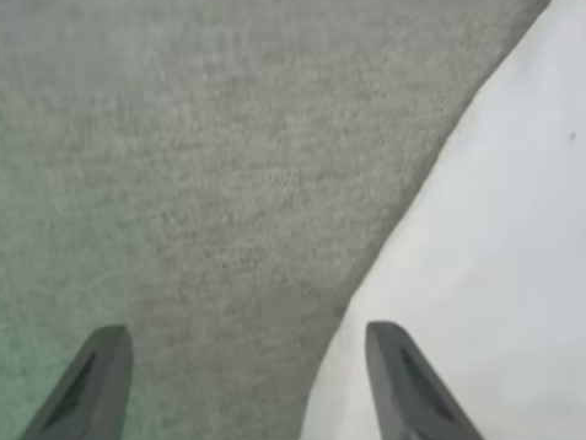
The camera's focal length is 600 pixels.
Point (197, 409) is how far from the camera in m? Around 0.114 m
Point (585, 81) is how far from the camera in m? Around 0.137 m
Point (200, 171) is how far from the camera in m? Around 0.123 m
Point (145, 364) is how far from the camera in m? Around 0.113 m
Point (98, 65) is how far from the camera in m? Around 0.123 m
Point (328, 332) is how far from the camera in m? Around 0.123 m
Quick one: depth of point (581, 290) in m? Around 0.126 m
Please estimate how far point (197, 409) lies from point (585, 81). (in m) Around 0.108 m
